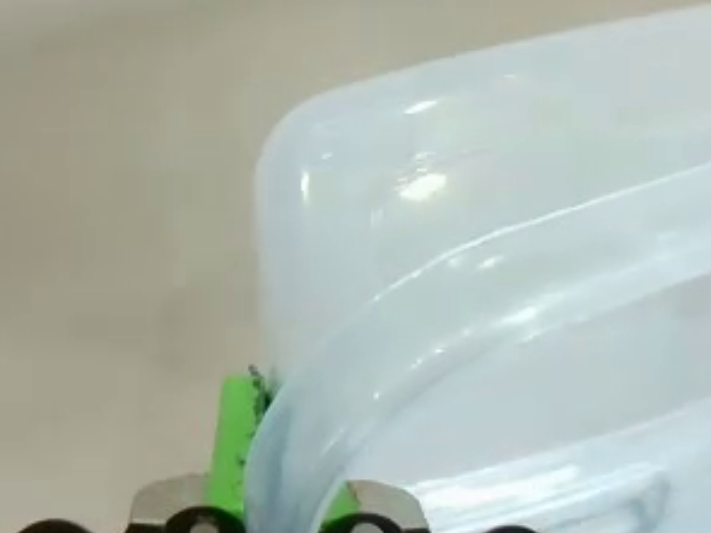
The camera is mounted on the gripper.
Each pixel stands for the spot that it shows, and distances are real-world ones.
How far off is the spot at pixel (126, 112) from the spot at pixel (66, 452)? Reply in plain English.
Answer: Roughly 131mm.
How far off is the spot at pixel (215, 341) from the spot at pixel (627, 3)? Reply in plain English.
Answer: Roughly 175mm.
How far off is the spot at pixel (13, 391) from the spot at pixel (198, 302)? Reply in plain English.
Answer: Roughly 71mm.
The spot at pixel (215, 341) or the spot at pixel (126, 112), farther from camera? Reply in plain English.
Answer: the spot at pixel (215, 341)
